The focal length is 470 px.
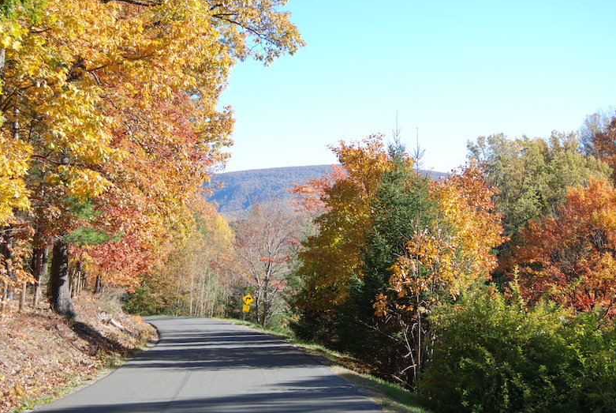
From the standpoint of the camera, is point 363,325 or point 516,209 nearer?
point 363,325

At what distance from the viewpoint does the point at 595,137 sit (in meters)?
50.9

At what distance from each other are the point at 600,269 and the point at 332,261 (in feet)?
42.6

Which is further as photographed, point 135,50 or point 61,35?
point 135,50

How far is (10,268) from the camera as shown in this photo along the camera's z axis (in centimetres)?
976

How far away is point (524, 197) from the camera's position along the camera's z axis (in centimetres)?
3807

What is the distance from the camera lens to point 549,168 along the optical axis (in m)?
40.6

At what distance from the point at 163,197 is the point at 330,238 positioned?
467 inches

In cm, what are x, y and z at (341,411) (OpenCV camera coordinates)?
(54, 336, 776)

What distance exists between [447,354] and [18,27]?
9.82m

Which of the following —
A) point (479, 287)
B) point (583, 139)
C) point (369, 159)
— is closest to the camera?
point (479, 287)

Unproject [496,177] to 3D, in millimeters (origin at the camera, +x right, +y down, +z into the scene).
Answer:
(16531, -2557, 41474)

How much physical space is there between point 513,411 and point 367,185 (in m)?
15.3

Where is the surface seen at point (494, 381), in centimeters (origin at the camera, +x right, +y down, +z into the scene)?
(351, 330, 893)

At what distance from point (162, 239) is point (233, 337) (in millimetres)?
7665

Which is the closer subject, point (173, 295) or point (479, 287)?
point (479, 287)

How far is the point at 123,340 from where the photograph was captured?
63.3 feet

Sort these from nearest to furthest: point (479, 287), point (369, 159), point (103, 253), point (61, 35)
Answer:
point (61, 35)
point (479, 287)
point (103, 253)
point (369, 159)

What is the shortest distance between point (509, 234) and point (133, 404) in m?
33.9

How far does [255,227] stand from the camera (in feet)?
131

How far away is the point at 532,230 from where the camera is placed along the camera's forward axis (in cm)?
3126

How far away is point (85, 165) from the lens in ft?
37.8

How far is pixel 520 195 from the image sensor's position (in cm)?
3866
